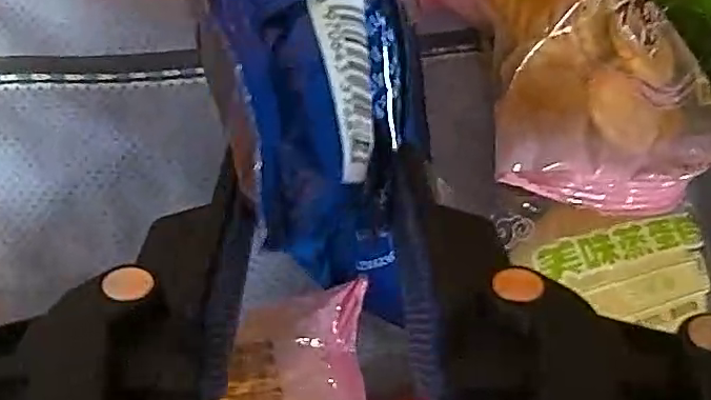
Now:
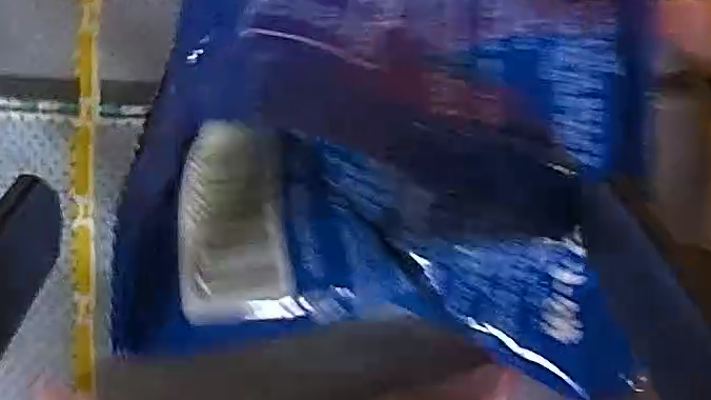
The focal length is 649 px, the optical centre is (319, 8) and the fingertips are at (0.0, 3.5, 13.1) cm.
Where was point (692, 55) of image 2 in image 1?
[467, 15]
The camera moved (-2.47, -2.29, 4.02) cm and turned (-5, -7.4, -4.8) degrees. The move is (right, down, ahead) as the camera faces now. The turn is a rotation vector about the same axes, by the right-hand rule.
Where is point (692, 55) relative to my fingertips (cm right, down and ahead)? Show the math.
Match in image 1: (467, 15)
Lens distortion: too large to triangulate
Depth by eye ≈ 14.9 cm
Right of the camera ≈ 9.7 cm
Down from the camera ≈ 1.2 cm
Offset = (right, down, depth) − fingertips = (9.7, 1.2, 14.9) − (0.0, 3.5, 13.1) = (9.7, -2.3, 1.8) cm
Between the fingers? no
